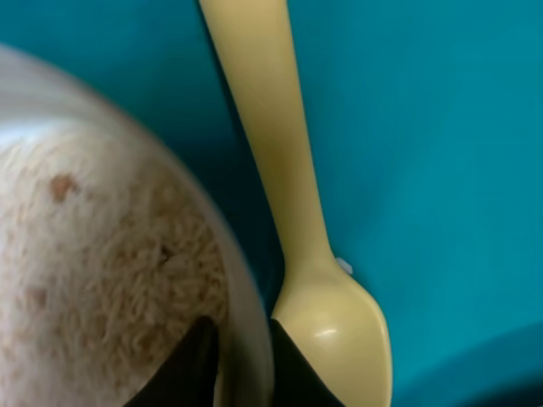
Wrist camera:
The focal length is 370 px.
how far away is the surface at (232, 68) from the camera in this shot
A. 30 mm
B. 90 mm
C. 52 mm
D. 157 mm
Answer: B
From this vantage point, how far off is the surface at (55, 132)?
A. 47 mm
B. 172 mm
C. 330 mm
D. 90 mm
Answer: D
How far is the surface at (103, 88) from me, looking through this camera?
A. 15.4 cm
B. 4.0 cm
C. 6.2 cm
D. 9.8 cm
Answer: D
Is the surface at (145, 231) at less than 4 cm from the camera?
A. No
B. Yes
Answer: A
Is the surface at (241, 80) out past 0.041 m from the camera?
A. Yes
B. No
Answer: A
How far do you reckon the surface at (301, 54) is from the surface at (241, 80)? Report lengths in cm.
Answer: 2.0 cm
